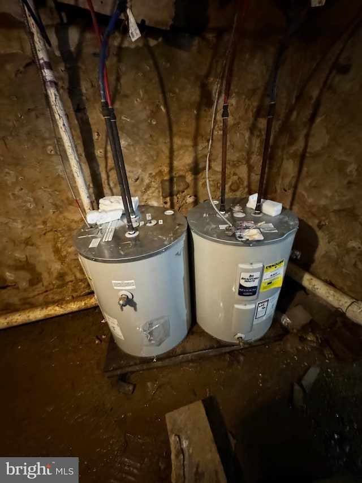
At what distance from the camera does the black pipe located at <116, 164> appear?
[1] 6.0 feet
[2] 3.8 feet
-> [2]
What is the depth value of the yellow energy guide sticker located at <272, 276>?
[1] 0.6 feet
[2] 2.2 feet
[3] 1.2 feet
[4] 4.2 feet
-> [4]
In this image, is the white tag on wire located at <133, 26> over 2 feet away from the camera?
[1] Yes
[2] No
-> [1]
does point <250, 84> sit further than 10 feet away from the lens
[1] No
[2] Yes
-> [1]
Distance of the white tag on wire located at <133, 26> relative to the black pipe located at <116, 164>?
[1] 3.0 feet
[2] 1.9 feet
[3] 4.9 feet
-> [2]
